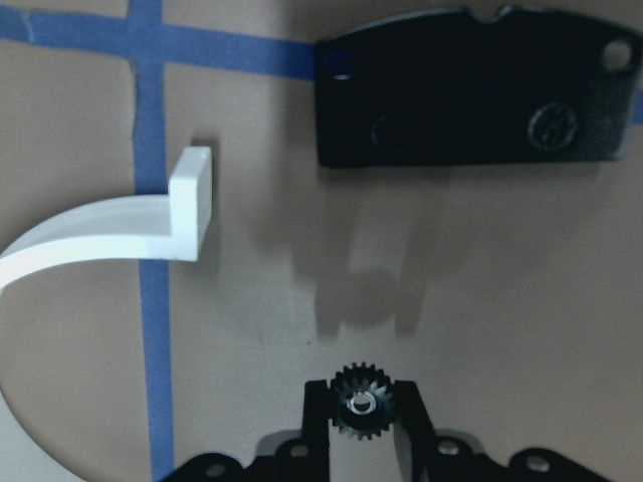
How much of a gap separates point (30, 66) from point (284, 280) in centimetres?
9.8

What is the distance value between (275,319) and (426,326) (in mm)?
55

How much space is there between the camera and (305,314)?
0.168 m

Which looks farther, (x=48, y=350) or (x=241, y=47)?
(x=48, y=350)

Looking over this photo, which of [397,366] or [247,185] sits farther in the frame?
[397,366]

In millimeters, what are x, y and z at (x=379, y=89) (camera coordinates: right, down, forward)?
(14, -40, 125)

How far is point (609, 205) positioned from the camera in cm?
15.1

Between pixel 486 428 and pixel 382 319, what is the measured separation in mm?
74

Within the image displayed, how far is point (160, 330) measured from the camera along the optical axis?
17.0 cm

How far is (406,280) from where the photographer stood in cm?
16.2

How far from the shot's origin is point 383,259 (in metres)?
0.158

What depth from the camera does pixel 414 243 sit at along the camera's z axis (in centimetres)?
15.6

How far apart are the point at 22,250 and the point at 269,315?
3.11 inches

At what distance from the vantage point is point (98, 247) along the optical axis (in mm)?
128

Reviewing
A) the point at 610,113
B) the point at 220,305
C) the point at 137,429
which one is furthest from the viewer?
the point at 137,429

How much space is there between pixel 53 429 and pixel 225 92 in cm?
15.9

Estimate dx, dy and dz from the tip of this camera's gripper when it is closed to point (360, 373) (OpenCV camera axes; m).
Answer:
(-0.001, -0.016, -0.013)

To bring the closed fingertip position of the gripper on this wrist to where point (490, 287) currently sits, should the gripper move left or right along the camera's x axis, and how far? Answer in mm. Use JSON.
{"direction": "right", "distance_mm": 46}

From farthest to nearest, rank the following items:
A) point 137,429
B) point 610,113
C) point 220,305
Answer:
point 137,429, point 220,305, point 610,113

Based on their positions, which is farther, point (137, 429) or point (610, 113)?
point (137, 429)

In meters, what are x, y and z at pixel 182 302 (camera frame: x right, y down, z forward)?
(-0.051, 0.022, 0.165)

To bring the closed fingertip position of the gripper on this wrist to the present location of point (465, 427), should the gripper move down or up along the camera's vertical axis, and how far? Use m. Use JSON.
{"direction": "down", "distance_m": 0.020}

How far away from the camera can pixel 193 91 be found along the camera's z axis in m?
0.133

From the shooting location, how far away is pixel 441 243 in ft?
0.511

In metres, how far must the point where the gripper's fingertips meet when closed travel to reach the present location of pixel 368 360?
0.022

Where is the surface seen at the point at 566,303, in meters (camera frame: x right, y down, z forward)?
(0.087, 0.023, 0.168)

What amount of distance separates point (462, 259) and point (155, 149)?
0.346 feet
